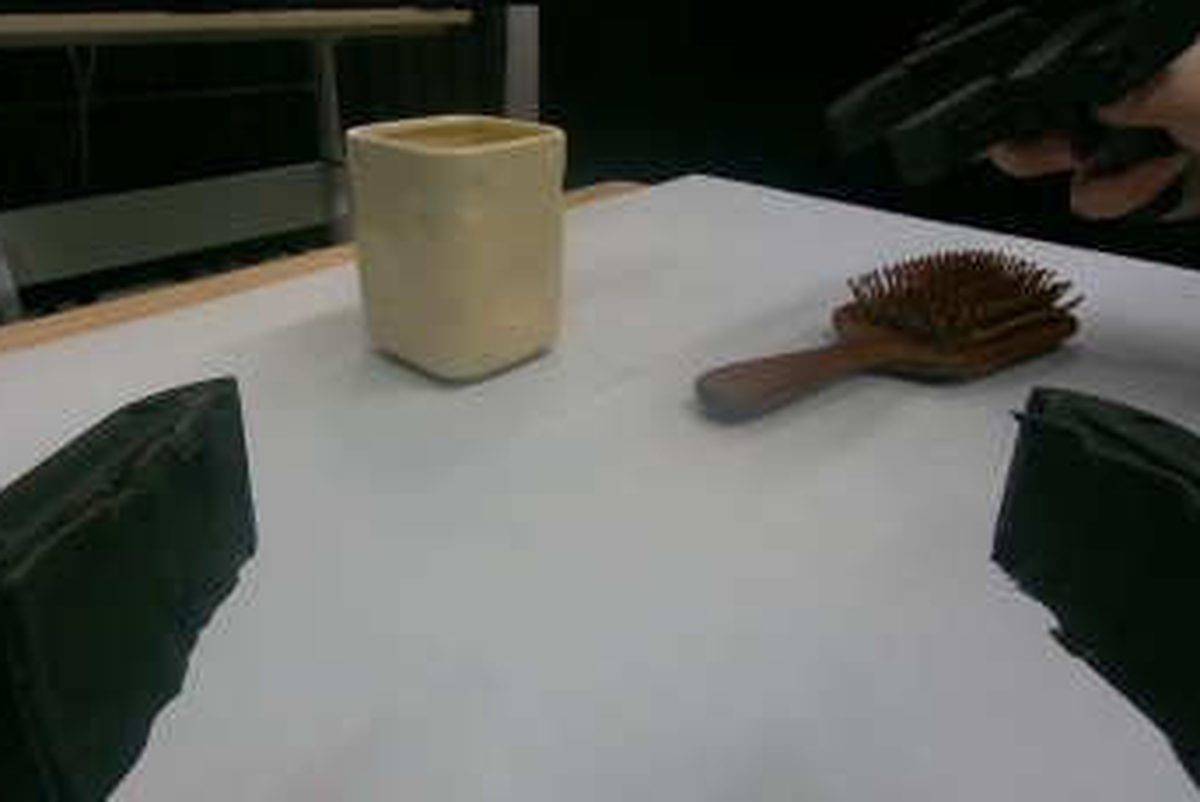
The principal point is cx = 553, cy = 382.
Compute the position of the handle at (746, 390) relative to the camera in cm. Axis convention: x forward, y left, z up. 33.2, -8.5, -0.3
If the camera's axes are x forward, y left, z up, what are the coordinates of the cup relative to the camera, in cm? 31.2, 4.1, 8.4
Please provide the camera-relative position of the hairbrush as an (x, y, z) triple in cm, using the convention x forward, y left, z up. 38.2, -20.4, 3.5
